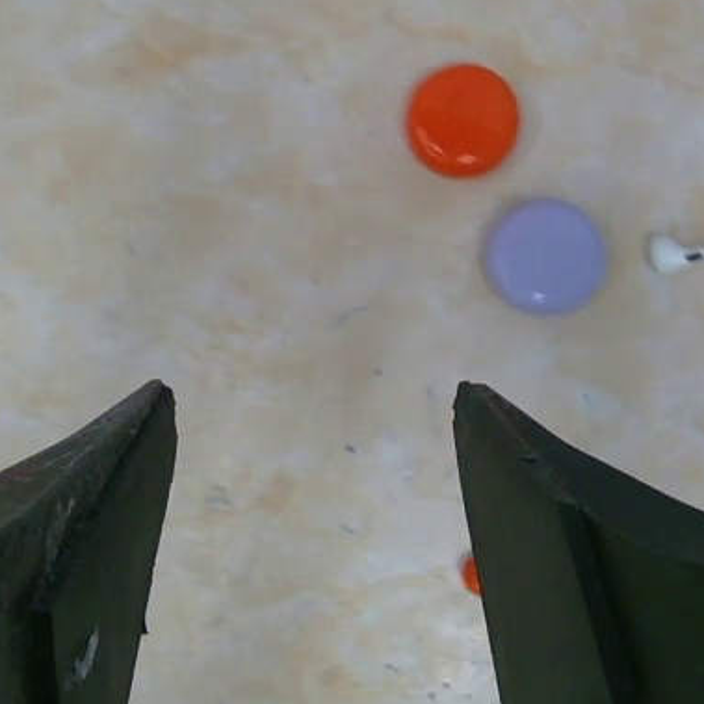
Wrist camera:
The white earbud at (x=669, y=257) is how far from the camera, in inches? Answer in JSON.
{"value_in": 12.2}
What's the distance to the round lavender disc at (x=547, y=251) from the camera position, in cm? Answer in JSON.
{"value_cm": 29.8}
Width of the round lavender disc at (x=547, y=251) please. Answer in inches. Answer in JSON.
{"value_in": 2.0}
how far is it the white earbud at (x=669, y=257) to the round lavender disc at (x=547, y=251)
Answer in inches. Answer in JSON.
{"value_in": 2.3}
